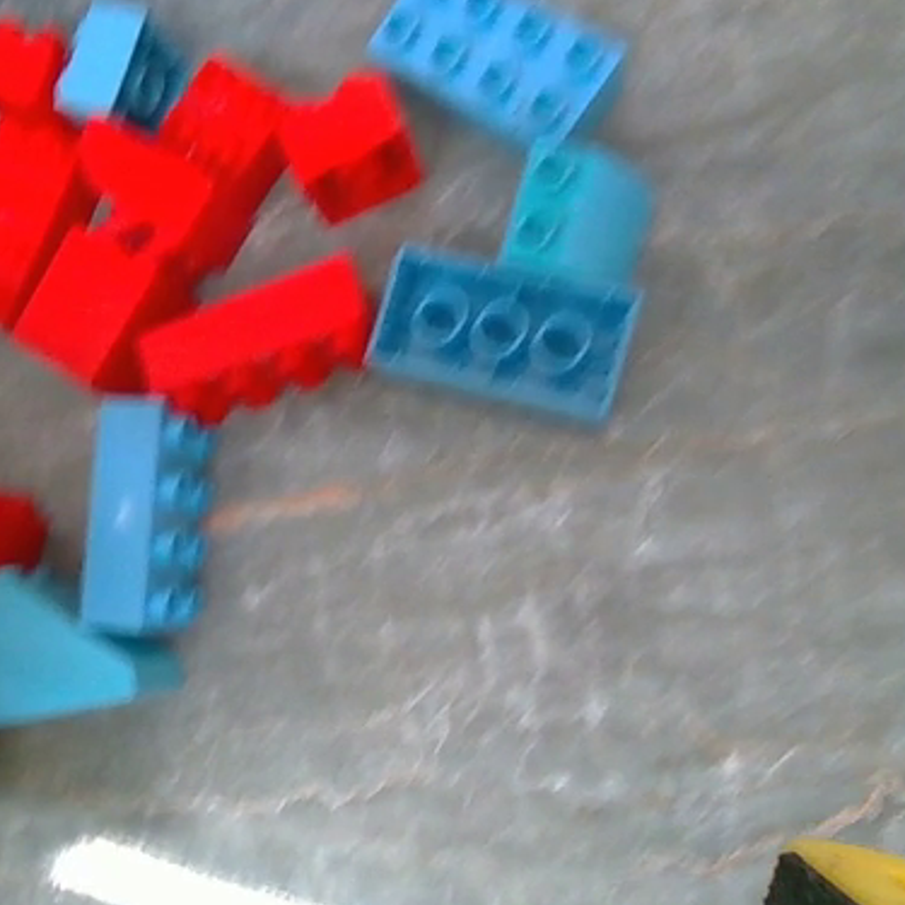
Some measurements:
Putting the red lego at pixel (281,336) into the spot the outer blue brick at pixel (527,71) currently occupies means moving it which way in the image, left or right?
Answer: Right
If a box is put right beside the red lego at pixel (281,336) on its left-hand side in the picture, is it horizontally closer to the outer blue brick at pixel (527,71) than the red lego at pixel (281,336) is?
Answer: No
